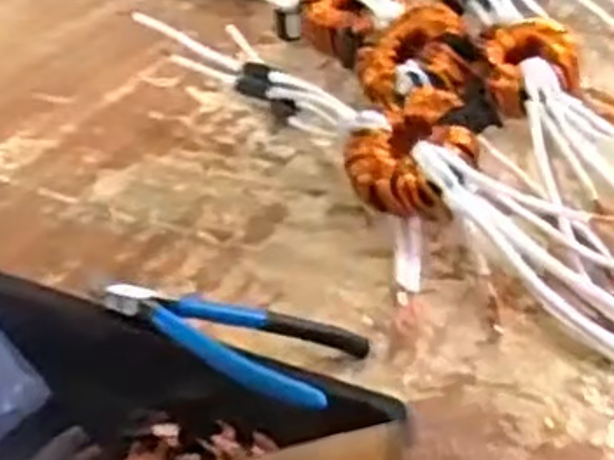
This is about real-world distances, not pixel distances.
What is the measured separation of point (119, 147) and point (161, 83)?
9.7cm

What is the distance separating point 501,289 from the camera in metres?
0.618

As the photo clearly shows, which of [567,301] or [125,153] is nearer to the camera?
[567,301]

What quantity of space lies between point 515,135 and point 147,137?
0.901 feet

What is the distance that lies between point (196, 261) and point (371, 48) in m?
0.226

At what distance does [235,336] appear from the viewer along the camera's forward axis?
24.29 inches

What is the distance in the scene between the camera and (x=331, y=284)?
651 mm

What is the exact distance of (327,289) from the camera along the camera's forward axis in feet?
2.117

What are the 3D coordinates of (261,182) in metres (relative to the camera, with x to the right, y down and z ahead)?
(-0.029, -0.034, 0.740)

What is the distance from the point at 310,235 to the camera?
689 mm

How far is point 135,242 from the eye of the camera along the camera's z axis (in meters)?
0.710

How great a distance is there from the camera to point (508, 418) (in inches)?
21.45

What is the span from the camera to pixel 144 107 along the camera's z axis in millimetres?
837

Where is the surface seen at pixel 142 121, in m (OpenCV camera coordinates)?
(-0.119, -0.083, 0.819)

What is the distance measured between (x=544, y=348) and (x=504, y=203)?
11.5 centimetres

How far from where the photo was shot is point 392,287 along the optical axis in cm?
63.1

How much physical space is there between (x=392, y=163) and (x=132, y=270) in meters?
0.178

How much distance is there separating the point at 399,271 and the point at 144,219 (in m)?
0.186

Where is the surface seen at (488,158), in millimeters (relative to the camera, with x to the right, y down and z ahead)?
(129, -51, 705)
